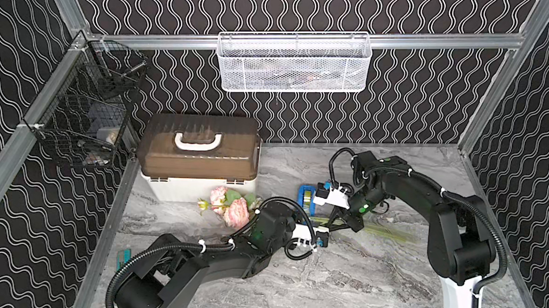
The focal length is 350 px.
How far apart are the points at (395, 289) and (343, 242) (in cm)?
18.2
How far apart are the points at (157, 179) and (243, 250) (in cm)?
42.5
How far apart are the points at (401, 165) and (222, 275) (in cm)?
44.0
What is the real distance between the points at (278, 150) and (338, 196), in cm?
41.5
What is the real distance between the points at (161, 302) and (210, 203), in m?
0.46
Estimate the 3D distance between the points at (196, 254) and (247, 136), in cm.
47.6
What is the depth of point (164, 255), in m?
0.51
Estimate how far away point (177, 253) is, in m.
0.54
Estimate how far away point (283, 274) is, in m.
0.92
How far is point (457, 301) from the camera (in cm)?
60.3
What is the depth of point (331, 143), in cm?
126.6
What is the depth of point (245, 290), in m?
0.90
